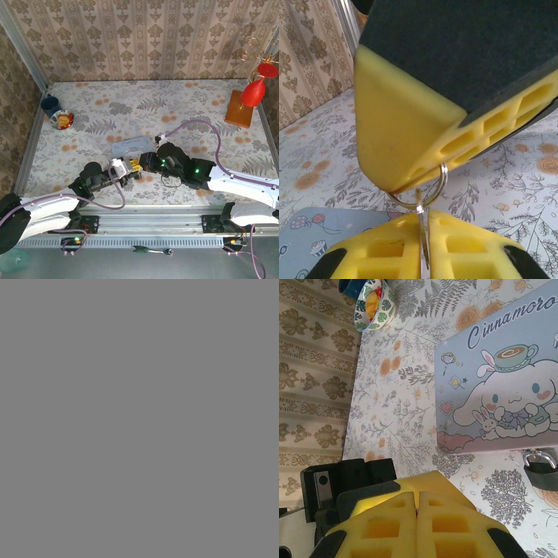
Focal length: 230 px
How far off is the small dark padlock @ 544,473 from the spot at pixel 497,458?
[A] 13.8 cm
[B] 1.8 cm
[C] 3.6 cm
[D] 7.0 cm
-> D
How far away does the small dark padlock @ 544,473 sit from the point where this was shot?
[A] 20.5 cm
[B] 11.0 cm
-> A
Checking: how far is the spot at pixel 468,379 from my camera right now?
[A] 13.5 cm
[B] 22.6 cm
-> B
